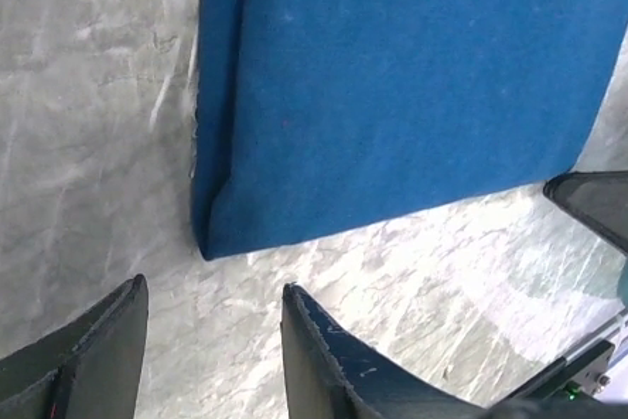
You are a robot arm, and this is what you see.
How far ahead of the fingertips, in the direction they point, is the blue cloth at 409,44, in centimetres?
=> 8.3
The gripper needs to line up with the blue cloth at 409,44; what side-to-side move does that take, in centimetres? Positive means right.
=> 6.3
